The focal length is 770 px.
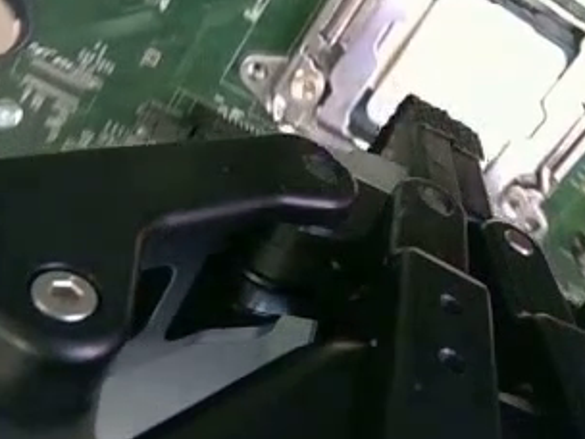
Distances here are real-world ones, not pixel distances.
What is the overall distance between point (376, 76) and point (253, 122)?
3.8 centimetres

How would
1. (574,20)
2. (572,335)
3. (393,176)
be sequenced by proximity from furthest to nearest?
(574,20)
(393,176)
(572,335)

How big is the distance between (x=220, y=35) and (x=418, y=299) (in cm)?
13.0

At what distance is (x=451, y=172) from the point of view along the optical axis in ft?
0.465

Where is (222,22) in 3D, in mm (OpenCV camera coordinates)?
(-18, -52, 201)

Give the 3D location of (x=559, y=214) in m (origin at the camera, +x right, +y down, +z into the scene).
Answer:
(0.082, -0.001, 0.227)

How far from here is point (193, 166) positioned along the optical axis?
4.04 inches

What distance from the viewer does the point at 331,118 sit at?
0.206 meters

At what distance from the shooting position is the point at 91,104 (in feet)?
0.705

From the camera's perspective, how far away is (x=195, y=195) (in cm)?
9.8

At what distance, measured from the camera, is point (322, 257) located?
113 millimetres

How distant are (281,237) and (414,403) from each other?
0.128ft

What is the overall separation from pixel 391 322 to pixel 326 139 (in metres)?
0.131

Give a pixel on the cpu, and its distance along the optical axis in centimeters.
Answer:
[480, 68], 19.5 centimeters

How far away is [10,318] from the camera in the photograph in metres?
0.071

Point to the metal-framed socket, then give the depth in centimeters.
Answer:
(324, 49), 19.7 centimeters

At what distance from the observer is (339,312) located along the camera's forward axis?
0.115m

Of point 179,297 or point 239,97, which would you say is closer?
point 179,297

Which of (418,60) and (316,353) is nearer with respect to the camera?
(316,353)
